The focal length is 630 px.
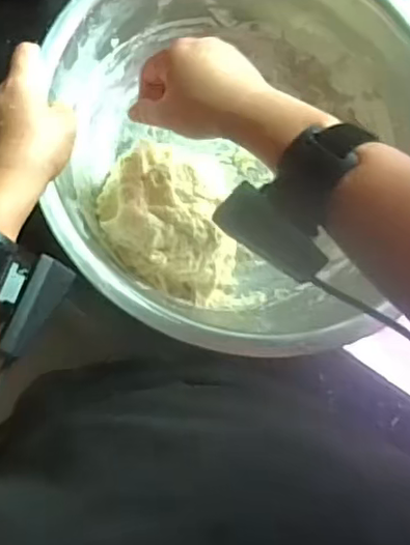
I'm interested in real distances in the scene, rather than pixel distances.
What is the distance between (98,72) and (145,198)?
0.135 meters

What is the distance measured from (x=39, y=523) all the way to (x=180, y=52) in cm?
30.7

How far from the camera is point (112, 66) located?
1.816 ft

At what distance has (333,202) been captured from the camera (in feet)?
1.253

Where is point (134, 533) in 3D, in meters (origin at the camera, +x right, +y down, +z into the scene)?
(-0.025, 0.083, 0.231)

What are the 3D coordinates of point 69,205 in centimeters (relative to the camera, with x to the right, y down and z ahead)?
(-10.5, -5.3, 47.9)

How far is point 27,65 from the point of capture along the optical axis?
44.4 cm

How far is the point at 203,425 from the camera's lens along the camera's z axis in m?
0.313

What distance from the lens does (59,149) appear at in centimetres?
43.3

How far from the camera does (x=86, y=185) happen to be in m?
0.534

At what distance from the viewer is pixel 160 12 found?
1.810 feet

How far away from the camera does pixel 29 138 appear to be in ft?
1.370

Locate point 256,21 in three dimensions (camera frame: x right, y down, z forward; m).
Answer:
(0.051, -0.241, 0.584)

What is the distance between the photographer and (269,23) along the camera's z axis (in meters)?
0.585

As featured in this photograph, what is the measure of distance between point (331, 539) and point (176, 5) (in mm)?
467
